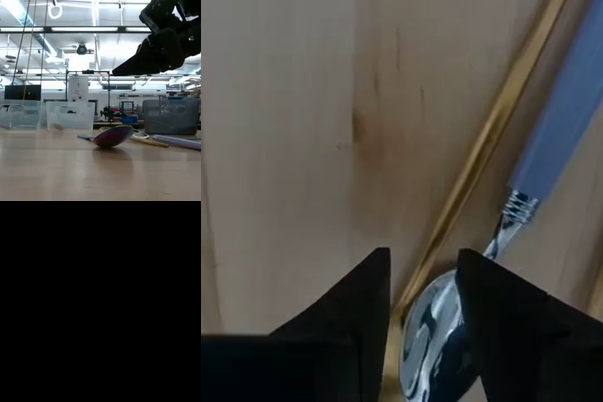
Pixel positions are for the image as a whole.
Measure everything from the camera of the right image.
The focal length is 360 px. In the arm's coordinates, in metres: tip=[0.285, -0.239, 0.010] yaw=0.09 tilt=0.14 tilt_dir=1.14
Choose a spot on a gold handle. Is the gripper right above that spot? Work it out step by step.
Gold handle: at (477, 146)
Going straight down, the gripper lands at: (422, 251)
Gap right in the picture ≈ 0.016 m
Gap up in the picture ≈ 0.035 m
Picture right, in the arm's axes = (cos(yaw), sin(yaw)) = (cos(0.09), sin(0.09)) = (0.996, 0.090)
Picture up, in the arm's axes = (-sin(yaw), cos(yaw)) = (-0.090, 0.996)
Move = gap right × picture right + gap up × picture up = 0.016 × (0.996, 0.090) + 0.035 × (-0.090, 0.996) = (0.013, 0.036) m
Target = tip + move = (0.285, -0.239) + (0.013, 0.036) = (0.298, -0.203) m
Distance to move = √(0.013² + 0.036²) = 0.038 m
Lined up (within 0.02 m)? 0.038 ≥ 0.02, so no
